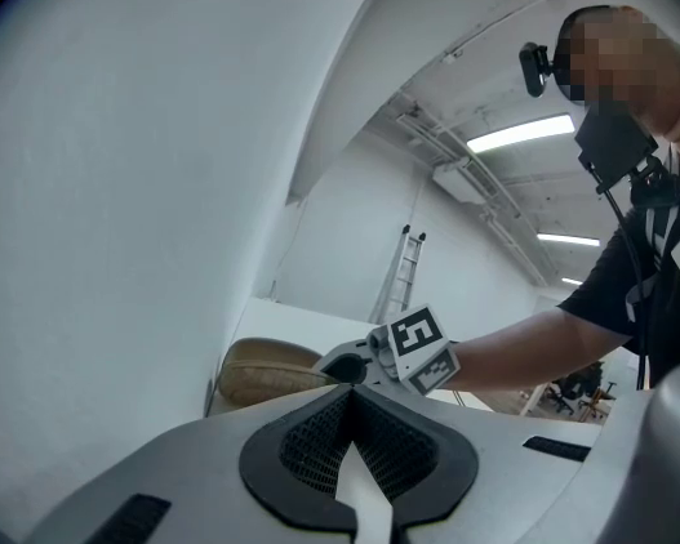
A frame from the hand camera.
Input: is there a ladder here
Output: Yep
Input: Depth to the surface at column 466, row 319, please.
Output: 4.21 meters
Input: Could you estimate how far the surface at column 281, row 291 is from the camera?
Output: 3.06 meters
